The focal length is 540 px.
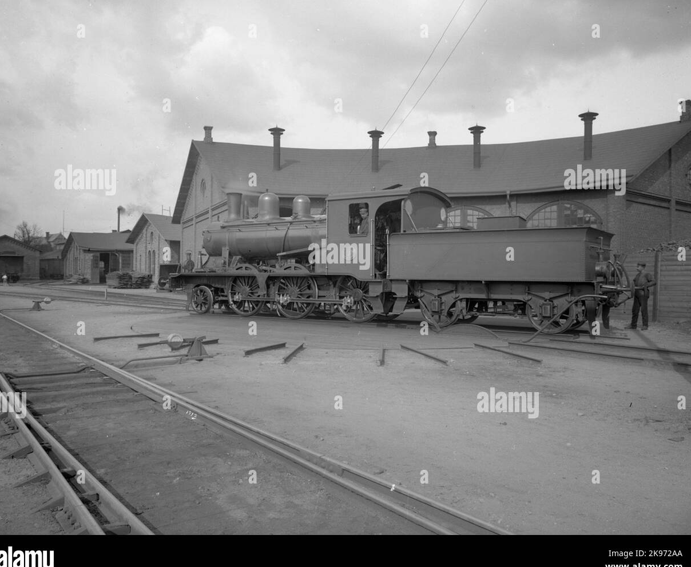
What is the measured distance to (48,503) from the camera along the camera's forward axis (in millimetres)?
3285

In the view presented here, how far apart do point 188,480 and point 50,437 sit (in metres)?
1.51

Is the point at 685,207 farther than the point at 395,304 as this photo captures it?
Yes

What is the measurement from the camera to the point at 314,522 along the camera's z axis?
3132mm

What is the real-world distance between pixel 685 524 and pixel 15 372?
313 inches

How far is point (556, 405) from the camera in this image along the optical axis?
19.3 ft

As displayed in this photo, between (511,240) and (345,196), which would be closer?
(511,240)

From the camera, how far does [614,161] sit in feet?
74.1

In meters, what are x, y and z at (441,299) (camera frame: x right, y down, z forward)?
(2.12, 0.36, 12.06)

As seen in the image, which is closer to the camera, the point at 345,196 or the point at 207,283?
the point at 345,196

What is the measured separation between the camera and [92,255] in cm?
5364

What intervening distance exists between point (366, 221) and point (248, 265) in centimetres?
437

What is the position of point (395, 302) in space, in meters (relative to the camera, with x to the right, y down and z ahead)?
(1.17, 0.43, 12.75)

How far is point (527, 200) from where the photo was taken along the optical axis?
2236 cm

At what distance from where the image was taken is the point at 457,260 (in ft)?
37.7

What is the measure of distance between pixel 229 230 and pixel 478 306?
8.05 metres

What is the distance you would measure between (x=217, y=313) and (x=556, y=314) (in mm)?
10071

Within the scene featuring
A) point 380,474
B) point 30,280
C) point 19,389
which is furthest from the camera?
point 30,280

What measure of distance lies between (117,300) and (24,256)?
5280cm

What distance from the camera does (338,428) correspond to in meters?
5.03

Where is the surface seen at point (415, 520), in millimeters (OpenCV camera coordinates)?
(395, 1340, 3069)

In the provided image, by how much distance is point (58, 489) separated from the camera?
3491 millimetres
